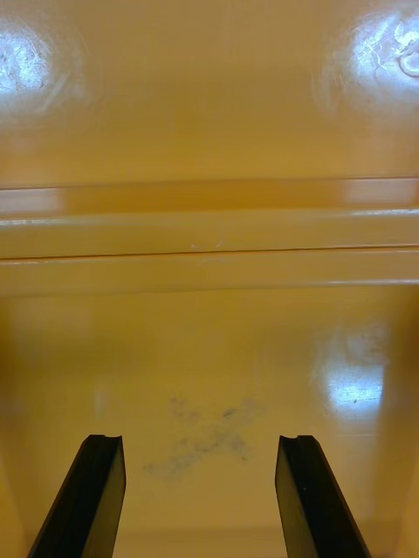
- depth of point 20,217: 120mm
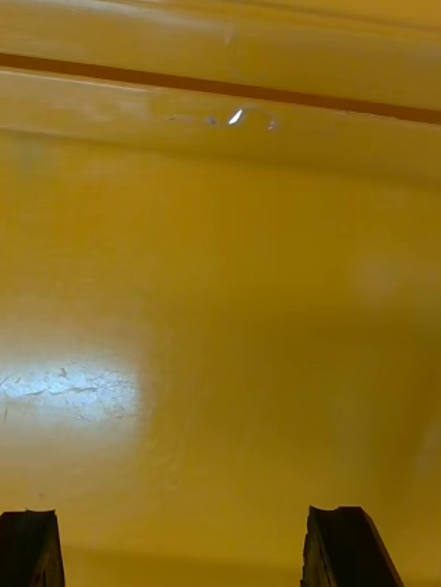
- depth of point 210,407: 251mm
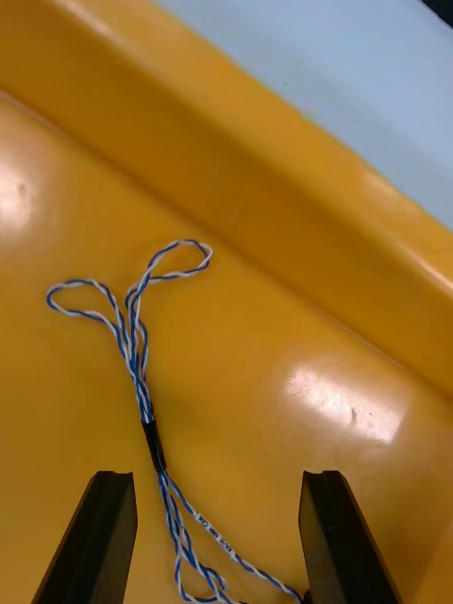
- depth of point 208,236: 147mm
